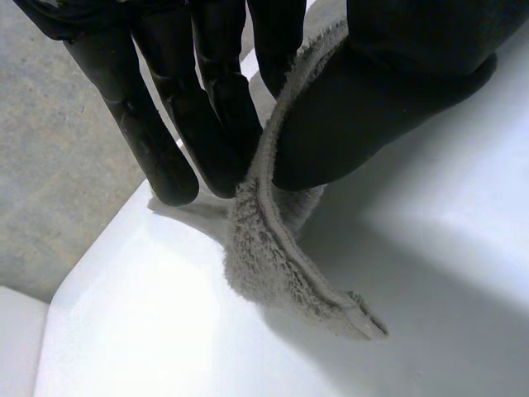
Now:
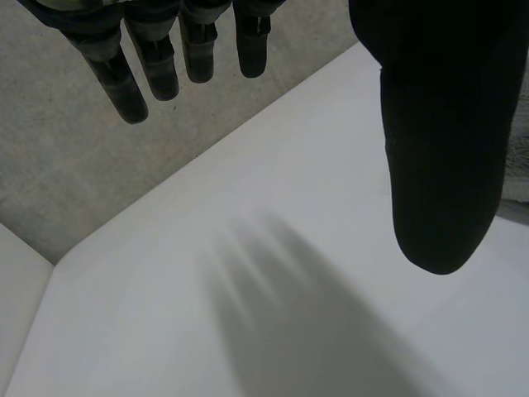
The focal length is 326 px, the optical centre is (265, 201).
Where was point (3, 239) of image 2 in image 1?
out of view
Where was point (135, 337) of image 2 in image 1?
[136, 352]
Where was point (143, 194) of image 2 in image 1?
[119, 209]
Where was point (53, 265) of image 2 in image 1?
[47, 303]
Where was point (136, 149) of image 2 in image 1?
[98, 164]
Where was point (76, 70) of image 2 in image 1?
[7, 99]
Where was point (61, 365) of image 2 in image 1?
out of view
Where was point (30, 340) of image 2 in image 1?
[39, 384]
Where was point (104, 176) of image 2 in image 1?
[73, 201]
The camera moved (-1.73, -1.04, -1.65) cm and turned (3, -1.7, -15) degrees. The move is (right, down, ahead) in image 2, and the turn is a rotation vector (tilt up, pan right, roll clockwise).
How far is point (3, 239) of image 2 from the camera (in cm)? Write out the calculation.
Match in image 1: out of view, so can't triangulate
Depth ≈ 52.5 cm
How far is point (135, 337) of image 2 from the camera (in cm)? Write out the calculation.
Match in image 1: (136, 352)
Lens distortion: small
With the camera's turn undone = (136, 352) rotated by (-3, 1.7, 15) degrees = (107, 333)
Disparity in x = 107 - 135 = -28 px
Pixels from centre = 107 - 265 = -158 px
Depth = (focal length * move right - pixels from centre * move ahead) / disparity = (326 * (-1.73) - (-158) * (-1.65)) / (-28) = (-563.98 - 260.7) / (-28) = -824.68 / (-28) = 29.5 cm
